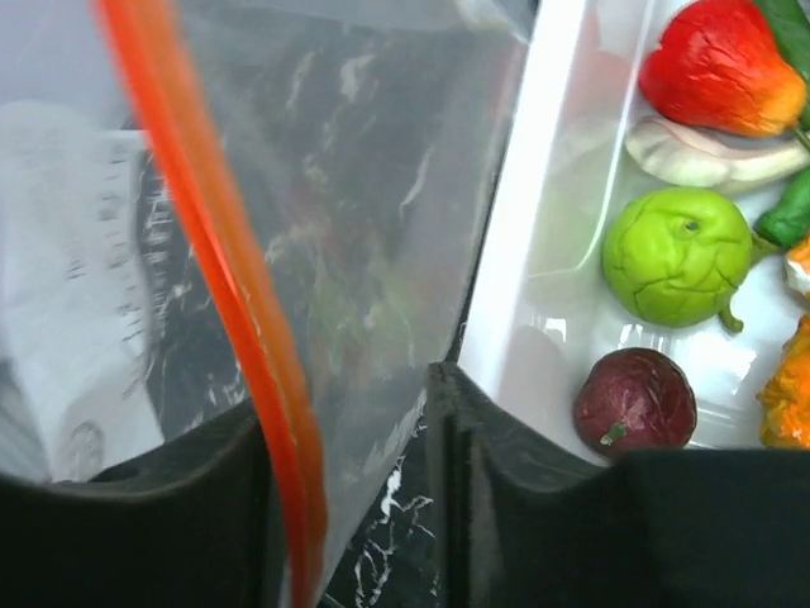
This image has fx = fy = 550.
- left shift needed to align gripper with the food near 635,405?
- No.
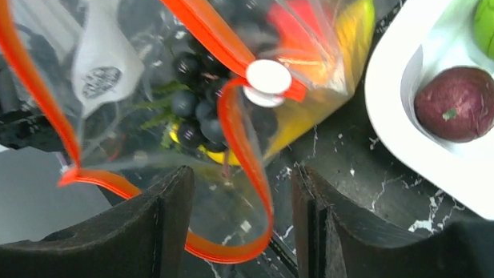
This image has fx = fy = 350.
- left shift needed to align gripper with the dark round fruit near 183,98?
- Yes.
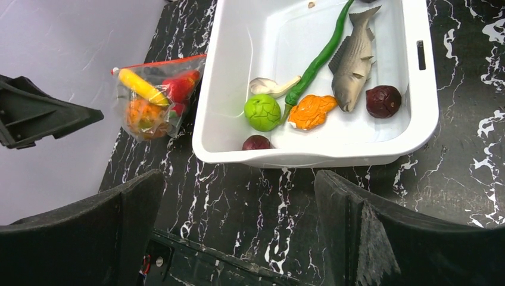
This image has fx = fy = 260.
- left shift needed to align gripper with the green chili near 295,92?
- No.
